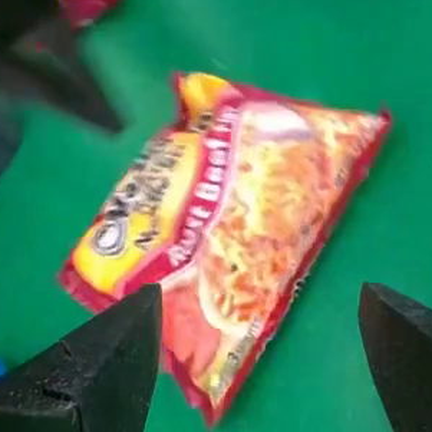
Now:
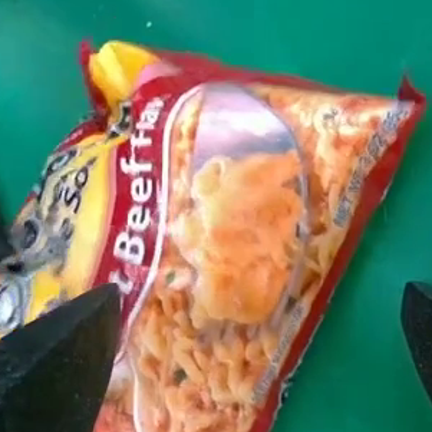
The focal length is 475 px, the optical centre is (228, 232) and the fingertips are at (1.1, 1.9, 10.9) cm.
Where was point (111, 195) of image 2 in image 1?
[197, 162]
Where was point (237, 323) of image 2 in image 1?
[271, 239]
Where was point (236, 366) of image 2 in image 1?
[268, 265]
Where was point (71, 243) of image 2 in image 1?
[166, 191]
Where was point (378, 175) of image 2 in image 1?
[362, 160]
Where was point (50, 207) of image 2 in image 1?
[152, 169]
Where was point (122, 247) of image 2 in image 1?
[204, 191]
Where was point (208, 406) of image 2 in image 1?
[250, 289]
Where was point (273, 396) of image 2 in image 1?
[289, 290]
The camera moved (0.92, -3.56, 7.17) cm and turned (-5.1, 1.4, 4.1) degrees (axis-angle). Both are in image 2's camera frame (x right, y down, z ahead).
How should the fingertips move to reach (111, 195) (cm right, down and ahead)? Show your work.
Same point in image 1: (197, 162)
Lens distortion: small
Corrected for the turn = (197, 162) rotated by (5.1, -1.4, -4.1) degrees = (178, 121)
Shift in y = 121 − 195 = -74 px
Pixels from centre = 121 − 232 = -111 px
Depth = (focal length × move down − pixels from centre × move ahead) ÷ shift = (475 × (-3.56) − (-111) × 7.17) ÷ (-74) = (-1691 − (-795.87)) ÷ (-74) = -895.13 ÷ (-74) = 12.1 cm
Right of the camera = (x − centre x) × depth ÷ focal length = (111 − 228) × 12.1 ÷ 475 = -3.0 cm
Down from the camera = (y − centre y) × depth ÷ focal length = (195 − 232) × 12.1 ÷ 475 = -0.9 cm
From the fingertips = (right, down, depth) − fingertips = (-3.0, -0.9, 12.1) − (1.1, 1.9, 10.9) = (-4.1, -2.8, 1.2) cm
Is that point where the fingertips would close? no
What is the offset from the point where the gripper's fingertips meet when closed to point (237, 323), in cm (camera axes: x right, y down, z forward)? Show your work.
Same point in image 1: (271, 239)
Lens distortion: small
Corrected for the turn = (271, 239) rotated by (5.1, -1.4, -4.1) degrees = (258, 194)
Shift in y = 194 − 323 = -129 px
Pixels from centre = 194 − 232 = -38 px
Depth = (focal length × move down − pixels from centre × move ahead) ÷ shift = (475 × (-3.56) − (-38) × 7.17) ÷ (-129) = (-1691 − (-272.46)) ÷ (-129) = -1418.54 ÷ (-129) = 11.0 cm
Right of the camera = (x − centre x) × depth ÷ focal length = (237 − 228) × 11.0 ÷ 475 = 0.2 cm
Down from the camera = (y − centre y) × depth ÷ focal length = (323 − 232) × 11.0 ÷ 475 = 2.1 cm
From the fingertips = (right, down, depth) − fingertips = (0.2, 2.1, 11.0) − (1.1, 1.9, 10.9) = (-0.9, 0.2, 0.1) cm
Is that point where the fingertips would close? yes
